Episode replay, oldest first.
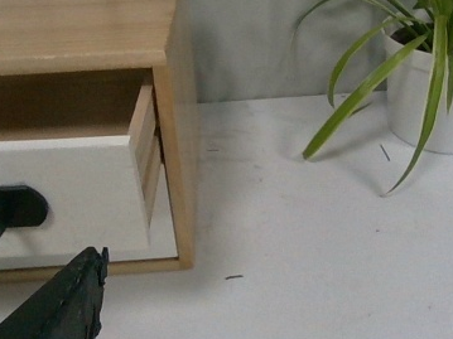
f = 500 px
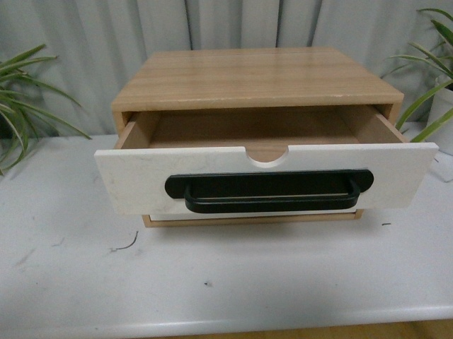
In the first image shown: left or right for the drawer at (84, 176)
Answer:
Left.
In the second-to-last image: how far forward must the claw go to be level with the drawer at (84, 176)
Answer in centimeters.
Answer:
15 cm.
